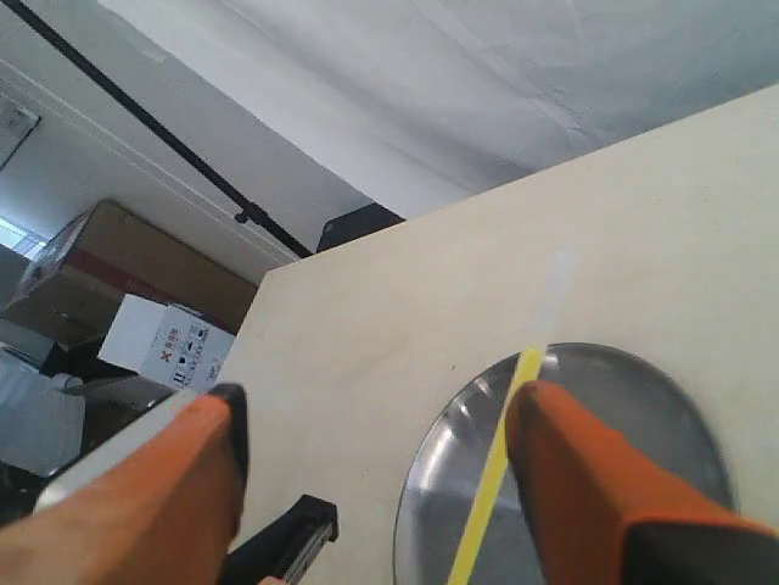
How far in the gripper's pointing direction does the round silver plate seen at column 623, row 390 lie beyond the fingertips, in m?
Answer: 0.266 meters.
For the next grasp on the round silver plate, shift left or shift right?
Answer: Right.
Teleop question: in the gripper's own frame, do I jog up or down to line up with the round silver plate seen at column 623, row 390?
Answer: Down.
